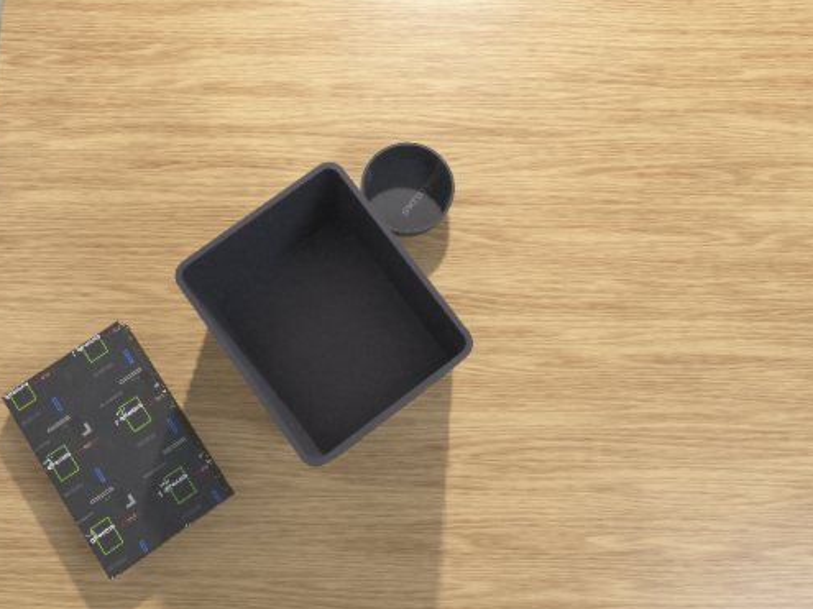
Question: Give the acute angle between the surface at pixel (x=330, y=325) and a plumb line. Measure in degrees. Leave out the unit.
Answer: 90

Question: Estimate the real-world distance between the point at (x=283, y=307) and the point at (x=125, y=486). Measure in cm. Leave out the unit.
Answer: 15.6

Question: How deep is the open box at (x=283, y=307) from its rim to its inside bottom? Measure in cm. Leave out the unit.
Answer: 11.5

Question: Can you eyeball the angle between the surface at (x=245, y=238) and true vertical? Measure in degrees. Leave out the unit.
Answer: 0

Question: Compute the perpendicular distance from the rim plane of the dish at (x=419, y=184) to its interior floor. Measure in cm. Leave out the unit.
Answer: 2.3

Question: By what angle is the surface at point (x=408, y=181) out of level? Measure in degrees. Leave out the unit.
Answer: 0

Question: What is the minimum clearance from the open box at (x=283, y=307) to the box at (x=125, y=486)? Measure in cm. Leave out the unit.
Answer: 5.5

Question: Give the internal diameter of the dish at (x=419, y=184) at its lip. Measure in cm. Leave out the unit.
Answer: 6.2

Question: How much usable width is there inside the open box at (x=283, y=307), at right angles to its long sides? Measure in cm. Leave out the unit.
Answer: 10.8

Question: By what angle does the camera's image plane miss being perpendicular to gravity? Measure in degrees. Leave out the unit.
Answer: 9

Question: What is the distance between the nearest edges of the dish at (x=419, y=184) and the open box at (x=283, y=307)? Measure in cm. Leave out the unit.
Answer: 1.0

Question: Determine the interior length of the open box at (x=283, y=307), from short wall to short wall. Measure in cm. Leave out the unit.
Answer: 13.2

